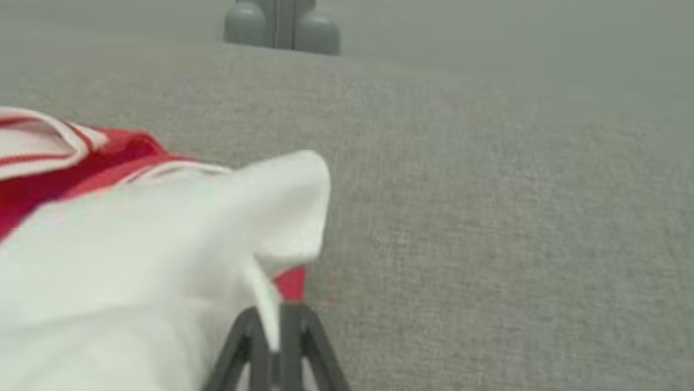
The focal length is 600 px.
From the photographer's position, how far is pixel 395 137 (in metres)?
0.242

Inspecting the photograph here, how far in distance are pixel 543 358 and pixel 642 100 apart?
0.165 metres

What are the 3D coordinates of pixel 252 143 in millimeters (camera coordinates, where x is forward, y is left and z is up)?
(225, 35, 19)

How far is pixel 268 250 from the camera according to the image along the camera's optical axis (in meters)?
0.128

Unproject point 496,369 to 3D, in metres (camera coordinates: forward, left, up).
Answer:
(0.166, -0.040, -0.047)

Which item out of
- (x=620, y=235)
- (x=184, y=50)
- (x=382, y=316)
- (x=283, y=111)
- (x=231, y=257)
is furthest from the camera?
(x=184, y=50)

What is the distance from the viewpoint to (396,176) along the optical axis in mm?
222

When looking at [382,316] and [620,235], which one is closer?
[382,316]

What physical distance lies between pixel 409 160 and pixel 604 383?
100 millimetres

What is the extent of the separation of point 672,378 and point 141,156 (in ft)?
0.533

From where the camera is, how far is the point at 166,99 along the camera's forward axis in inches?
9.51

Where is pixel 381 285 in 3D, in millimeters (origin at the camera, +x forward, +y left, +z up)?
(182, -10, -27)

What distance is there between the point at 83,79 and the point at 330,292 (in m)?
0.149

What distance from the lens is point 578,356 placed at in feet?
0.571

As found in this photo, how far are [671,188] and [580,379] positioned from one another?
104 mm

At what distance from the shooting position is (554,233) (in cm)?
21.1

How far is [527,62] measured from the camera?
1.928ft

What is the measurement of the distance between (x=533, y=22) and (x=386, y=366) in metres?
0.467

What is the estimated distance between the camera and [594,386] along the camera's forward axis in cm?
16.7

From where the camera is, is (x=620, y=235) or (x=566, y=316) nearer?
(x=566, y=316)

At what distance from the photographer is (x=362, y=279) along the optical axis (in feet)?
0.599

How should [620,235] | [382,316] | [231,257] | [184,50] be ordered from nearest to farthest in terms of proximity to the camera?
[231,257]
[382,316]
[620,235]
[184,50]
